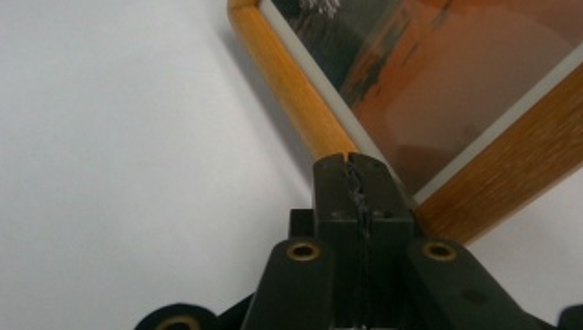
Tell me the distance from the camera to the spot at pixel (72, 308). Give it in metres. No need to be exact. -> about 0.11 meters
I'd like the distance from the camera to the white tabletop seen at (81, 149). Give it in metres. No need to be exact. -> about 0.13 meters
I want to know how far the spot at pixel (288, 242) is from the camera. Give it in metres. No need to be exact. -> about 0.07 meters
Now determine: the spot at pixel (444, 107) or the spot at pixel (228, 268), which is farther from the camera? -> the spot at pixel (228, 268)
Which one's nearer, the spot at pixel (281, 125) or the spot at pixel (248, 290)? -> the spot at pixel (248, 290)
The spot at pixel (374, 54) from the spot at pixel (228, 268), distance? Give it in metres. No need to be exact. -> about 0.07 meters
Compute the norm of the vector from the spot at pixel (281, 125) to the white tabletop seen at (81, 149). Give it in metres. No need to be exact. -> about 0.07 meters
